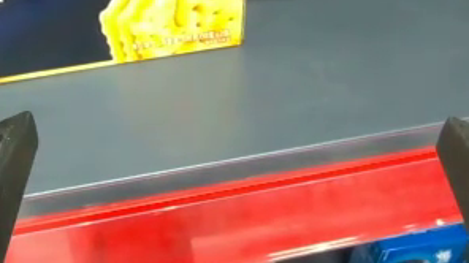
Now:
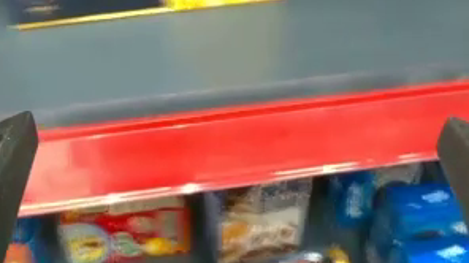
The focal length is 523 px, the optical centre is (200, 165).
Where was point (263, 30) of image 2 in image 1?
[220, 87]
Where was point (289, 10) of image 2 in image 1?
[248, 57]
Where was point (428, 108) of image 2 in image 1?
[412, 176]
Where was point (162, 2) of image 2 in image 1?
[102, 56]
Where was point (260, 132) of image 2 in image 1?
[219, 216]
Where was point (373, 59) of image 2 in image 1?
[346, 122]
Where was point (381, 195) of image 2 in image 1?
hidden
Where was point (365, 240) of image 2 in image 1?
out of view
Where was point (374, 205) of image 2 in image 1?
hidden
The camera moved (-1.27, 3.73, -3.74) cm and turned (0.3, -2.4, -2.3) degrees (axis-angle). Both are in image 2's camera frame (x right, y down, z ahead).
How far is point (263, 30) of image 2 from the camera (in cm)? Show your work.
Same point in image 1: (220, 87)
Lens distortion: small
With the camera's turn undone = (220, 87) rotated by (-0.3, 2.4, 2.3) degrees = (245, 91)
Shift in y = 91 − 30 = 61 px
Pixels from centre = 91 − 165 = -74 px
Depth = (focal length × move down − pixels from centre × move ahead) / shift = (523 × 3.73 − (-74) × (-3.74)) / 61 = (1950.79 − 276.76) / 61 = 1674.03 / 61 = 27.4 cm
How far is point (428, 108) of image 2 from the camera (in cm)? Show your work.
Same point in image 1: (412, 176)
Lens distortion: small
With the camera's turn undone = (412, 176) rotated by (-0.3, 2.4, 2.3) degrees = (437, 188)
Shift in y = 188 − 108 = 80 px
Pixels from centre = 188 − 165 = 23 px
Depth = (focal length × move down − pixels from centre × move ahead) / shift = (523 × 3.73 − 23 × (-3.74)) / 80 = (1950.79 − (-86.02)) / 80 = 2036.81 / 80 = 25.5 cm
